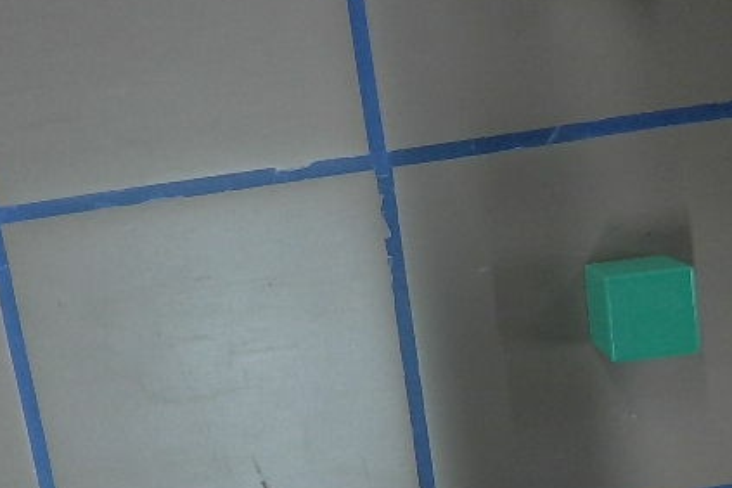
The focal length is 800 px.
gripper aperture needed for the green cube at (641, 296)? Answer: The green cube at (641, 296): about 6.0 cm.
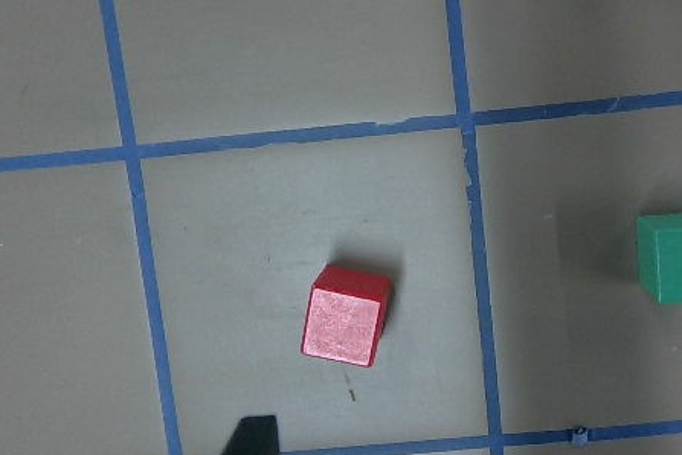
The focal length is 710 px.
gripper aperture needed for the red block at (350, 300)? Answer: The red block at (350, 300): about 4.9 cm.
